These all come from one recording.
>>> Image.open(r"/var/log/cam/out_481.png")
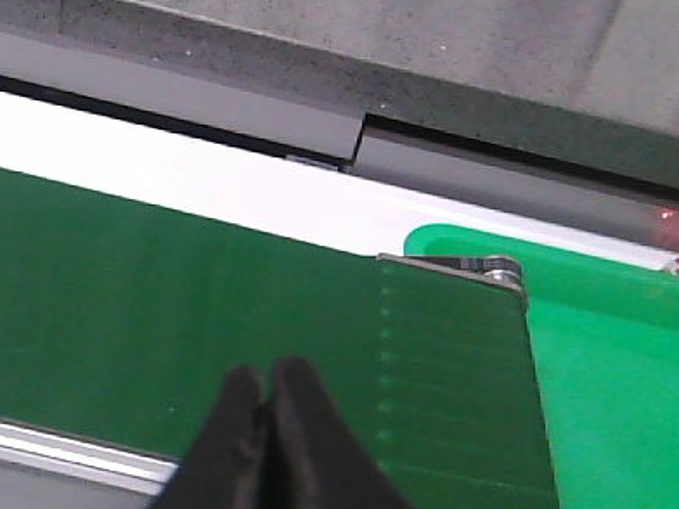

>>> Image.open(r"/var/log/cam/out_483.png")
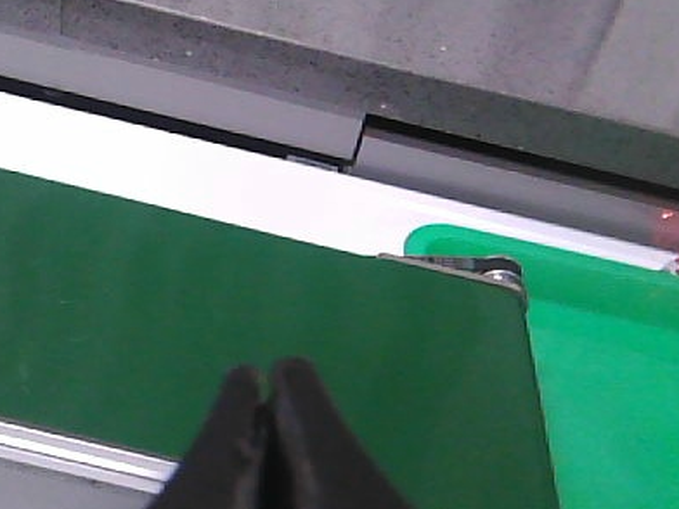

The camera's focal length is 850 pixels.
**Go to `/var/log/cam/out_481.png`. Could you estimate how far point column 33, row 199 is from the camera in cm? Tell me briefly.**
It's about 40.3 centimetres away.

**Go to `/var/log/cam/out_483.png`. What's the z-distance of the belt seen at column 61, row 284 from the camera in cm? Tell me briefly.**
The depth is 36.5 centimetres.

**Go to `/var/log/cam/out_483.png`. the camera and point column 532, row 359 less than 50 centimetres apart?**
Yes.

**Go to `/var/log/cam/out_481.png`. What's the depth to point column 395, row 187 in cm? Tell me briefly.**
The depth is 62.0 centimetres.

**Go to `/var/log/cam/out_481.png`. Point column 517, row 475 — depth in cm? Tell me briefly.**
Estimated at 34.8 centimetres.

